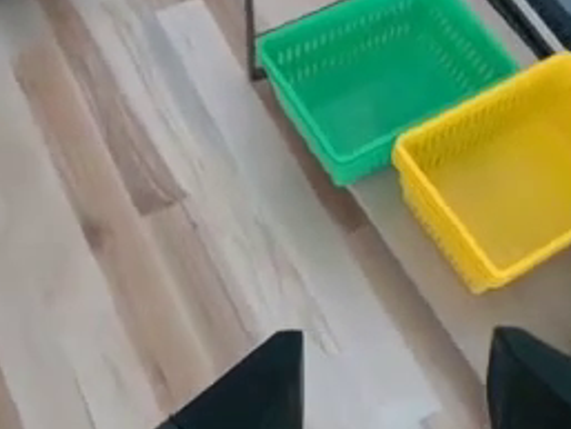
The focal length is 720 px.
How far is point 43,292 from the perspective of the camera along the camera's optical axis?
0.537 m

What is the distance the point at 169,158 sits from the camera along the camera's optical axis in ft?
1.934

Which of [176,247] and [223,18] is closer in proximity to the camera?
[176,247]

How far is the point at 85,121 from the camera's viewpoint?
605 millimetres

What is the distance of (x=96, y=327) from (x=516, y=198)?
31.9 cm

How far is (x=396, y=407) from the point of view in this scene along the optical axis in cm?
49.8

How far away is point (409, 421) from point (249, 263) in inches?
6.53

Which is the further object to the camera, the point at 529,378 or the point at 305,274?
the point at 305,274

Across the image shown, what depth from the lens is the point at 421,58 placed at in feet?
1.892

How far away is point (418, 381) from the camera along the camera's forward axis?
1.659 ft

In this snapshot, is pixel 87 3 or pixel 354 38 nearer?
pixel 354 38

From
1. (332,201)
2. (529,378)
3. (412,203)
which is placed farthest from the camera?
(332,201)

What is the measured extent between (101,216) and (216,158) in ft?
0.333

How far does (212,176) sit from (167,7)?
0.597 feet

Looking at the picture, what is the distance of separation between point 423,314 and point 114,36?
36.2 cm

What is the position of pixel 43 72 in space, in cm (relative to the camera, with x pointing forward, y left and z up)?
(62.8, 20.5, 12.1)

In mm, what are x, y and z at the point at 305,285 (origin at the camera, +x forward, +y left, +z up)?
(539, -16, -54)

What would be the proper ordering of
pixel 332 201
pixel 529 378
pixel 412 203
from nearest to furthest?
pixel 529 378 < pixel 412 203 < pixel 332 201

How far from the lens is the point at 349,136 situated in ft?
1.823

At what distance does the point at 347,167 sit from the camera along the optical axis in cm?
48.0

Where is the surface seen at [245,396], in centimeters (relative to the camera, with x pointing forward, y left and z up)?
(7.9, 0.4, -2.0)

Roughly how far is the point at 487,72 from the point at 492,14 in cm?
11.1

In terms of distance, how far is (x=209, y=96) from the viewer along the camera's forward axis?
0.617 metres
